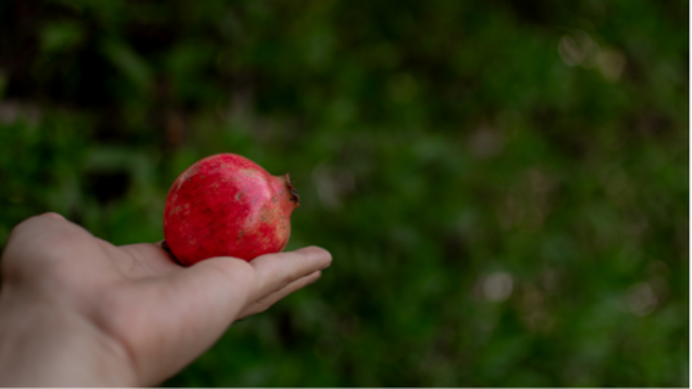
Does the surface at (36, 22) appear deeper in the image than the pomegranate near (228, 211)? Yes or no?
yes
Would the surface at (209, 298) be more than 70 cm from the camera in this shot? Yes or no?
no
What's farther from the viewpoint: the surface at (196, 199) or the surface at (28, 45)?
The surface at (28, 45), it's more distant.
